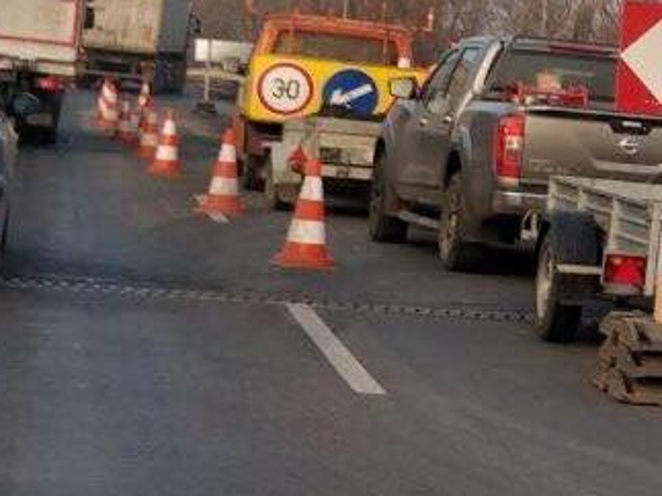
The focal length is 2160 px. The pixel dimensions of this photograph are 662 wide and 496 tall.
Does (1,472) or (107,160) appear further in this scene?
(107,160)

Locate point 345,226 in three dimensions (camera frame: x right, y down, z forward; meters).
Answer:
(0.13, -0.20, 20.27)

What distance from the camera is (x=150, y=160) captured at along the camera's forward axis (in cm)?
2900

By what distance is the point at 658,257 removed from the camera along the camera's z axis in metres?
10.4

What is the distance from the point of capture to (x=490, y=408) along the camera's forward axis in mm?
9661

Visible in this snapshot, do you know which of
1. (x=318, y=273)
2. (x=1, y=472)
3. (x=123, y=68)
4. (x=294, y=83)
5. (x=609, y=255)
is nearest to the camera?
(x=1, y=472)

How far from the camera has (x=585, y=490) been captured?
7891mm

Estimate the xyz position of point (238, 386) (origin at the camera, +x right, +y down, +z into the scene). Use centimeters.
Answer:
(-42, 63, 978)

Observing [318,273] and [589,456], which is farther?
[318,273]

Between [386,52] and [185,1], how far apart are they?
49773mm

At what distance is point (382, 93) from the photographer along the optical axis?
23.1 m

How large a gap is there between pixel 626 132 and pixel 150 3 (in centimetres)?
5071

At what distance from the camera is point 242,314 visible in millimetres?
12461

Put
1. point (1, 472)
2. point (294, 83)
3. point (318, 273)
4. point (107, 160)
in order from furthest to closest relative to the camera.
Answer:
point (107, 160) → point (294, 83) → point (318, 273) → point (1, 472)

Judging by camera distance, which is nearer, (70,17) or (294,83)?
(294,83)

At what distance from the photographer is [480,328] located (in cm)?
1269

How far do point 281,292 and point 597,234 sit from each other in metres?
2.76

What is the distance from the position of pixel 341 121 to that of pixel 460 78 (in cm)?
409

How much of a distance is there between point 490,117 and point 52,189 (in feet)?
25.4

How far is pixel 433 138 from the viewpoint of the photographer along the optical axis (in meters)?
16.8

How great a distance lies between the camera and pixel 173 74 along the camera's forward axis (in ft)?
239

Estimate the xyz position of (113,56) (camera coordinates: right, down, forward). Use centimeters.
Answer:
(-654, -577, 6509)

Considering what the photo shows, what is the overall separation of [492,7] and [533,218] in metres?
58.2
